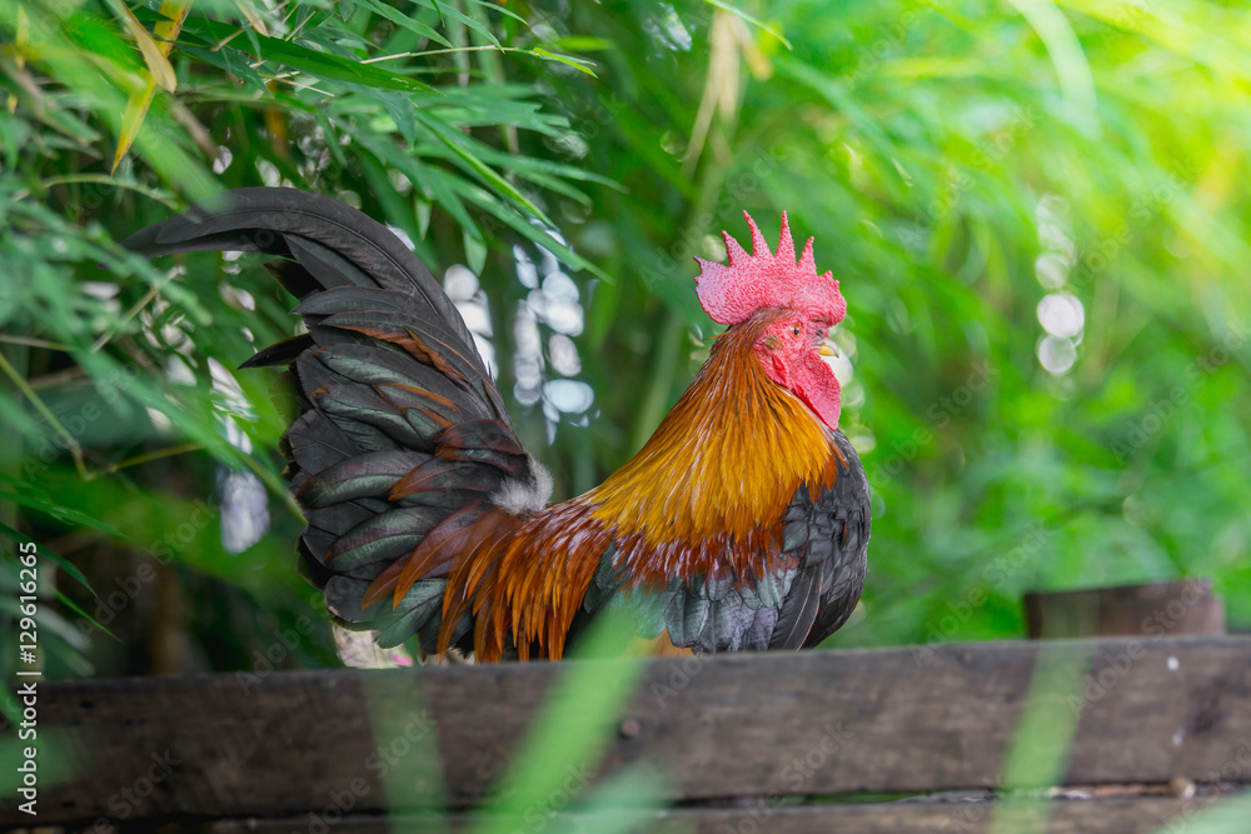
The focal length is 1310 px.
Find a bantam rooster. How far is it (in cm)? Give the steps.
Location: (476, 488)
Opposite edges: (125, 243), (866, 548)
Size in pixels = sqrt((866 - 125)^2 + (548 - 243)^2) = 801 px
Actual size ≈ 40.0 cm
Depth = focal length * actual size / size in pixels = 1310 * 40.0 / 801 = 65.4 cm
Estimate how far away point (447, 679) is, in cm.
51.3
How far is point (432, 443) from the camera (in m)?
0.662
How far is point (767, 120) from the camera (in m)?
0.913
